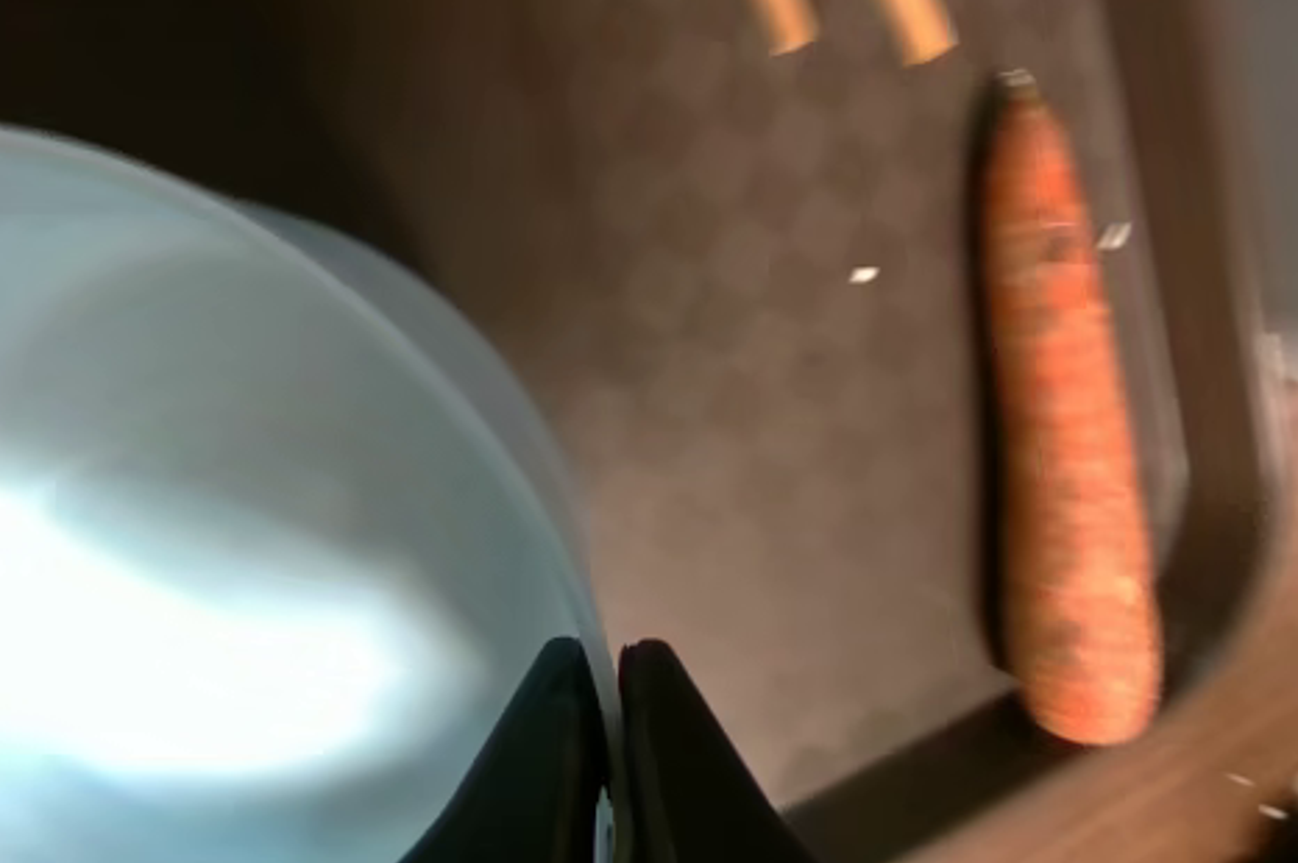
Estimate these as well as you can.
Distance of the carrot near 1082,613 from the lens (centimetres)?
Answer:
17.2
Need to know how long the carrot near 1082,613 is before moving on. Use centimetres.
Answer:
12.6
